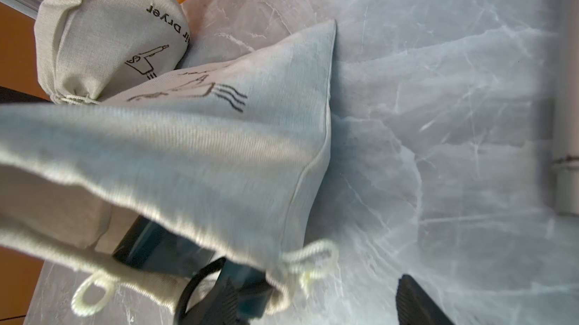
The forward offset of the drawn-up beige bag at pixel (x=110, y=24) from the gripper's fingertips along the gripper's axis is 27.7 cm.
The gripper is lined up with the drawn-up beige bag at pixel (x=110, y=24) once it moves 26.7 cm left and 9.1 cm up.
